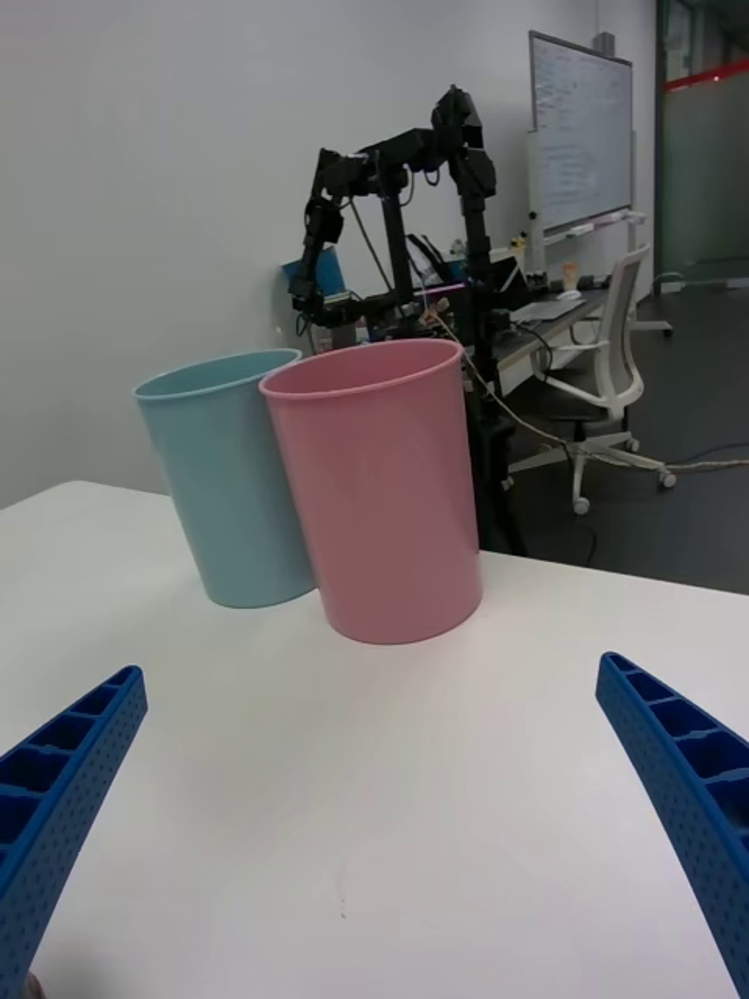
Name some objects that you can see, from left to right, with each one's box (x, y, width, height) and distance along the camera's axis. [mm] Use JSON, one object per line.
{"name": "light blue plastic bin", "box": [134, 350, 181, 257], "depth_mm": 524}
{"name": "pink plastic bin", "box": [261, 339, 220, 304], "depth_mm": 434}
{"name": "white office chair", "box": [509, 245, 167, 270], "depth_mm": 2246}
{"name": "laptop", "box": [510, 298, 70, 25], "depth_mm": 2459}
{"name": "whiteboard", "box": [531, 33, 103, 198], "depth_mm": 3404}

